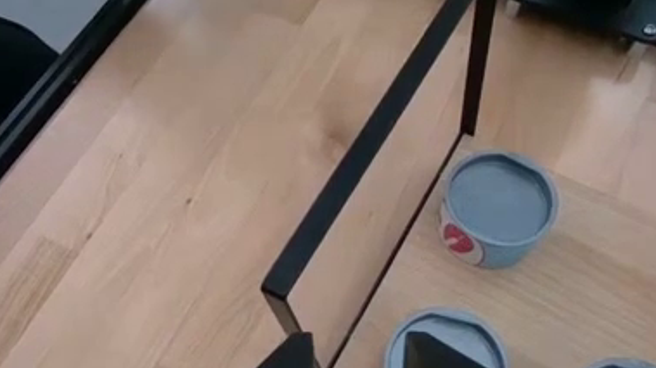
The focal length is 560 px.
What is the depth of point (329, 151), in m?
0.421
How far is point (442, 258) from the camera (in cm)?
34.3
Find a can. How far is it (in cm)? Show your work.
Location: (499, 208)
Edge pixels: (485, 267), (511, 155)
Span in the image = √((511 - 485)² + (267 - 155)²) = 115 px
Real span ≈ 7.0 cm
Distance = focal length · real span / span in the image = 560 · 7.0 / 115 = 34.1 cm
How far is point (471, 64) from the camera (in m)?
0.303
